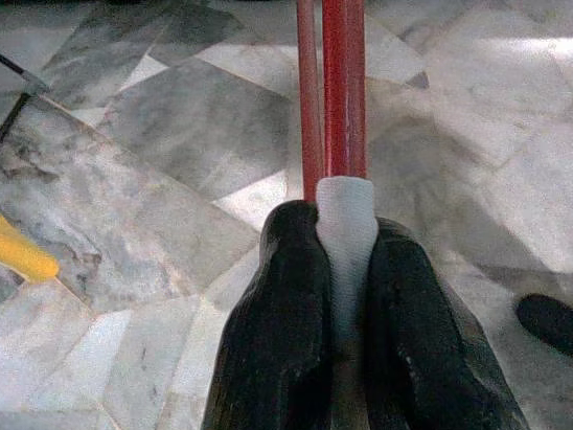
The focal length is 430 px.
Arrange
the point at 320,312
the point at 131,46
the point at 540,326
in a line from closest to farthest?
the point at 320,312
the point at 540,326
the point at 131,46

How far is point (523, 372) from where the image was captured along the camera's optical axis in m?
0.624

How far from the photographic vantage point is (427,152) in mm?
832

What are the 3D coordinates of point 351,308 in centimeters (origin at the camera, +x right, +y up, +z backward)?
(1.1, -1.6, -7.4)

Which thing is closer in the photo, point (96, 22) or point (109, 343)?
point (109, 343)

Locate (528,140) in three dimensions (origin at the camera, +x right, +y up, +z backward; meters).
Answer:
(0.480, 0.147, -0.805)

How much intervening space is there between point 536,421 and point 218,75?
3.063 feet

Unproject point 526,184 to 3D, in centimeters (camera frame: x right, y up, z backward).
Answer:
(44.9, 5.7, -76.3)

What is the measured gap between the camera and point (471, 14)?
0.978m

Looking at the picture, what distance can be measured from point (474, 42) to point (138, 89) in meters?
0.817

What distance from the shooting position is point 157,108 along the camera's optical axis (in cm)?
101.7

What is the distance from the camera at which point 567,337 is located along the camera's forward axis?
0.604 metres

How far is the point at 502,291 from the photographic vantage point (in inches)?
26.91

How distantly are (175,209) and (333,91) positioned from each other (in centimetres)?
83.2

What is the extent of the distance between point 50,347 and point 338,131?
0.890m

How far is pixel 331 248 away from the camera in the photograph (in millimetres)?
75

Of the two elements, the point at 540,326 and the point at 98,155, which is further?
the point at 98,155

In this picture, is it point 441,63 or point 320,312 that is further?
point 441,63

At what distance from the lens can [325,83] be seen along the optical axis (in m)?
0.090

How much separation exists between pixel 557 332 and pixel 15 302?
3.205 feet

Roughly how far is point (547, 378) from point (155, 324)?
65.2cm

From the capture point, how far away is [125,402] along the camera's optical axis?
0.735 meters

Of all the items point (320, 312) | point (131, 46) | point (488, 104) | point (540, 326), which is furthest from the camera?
point (131, 46)
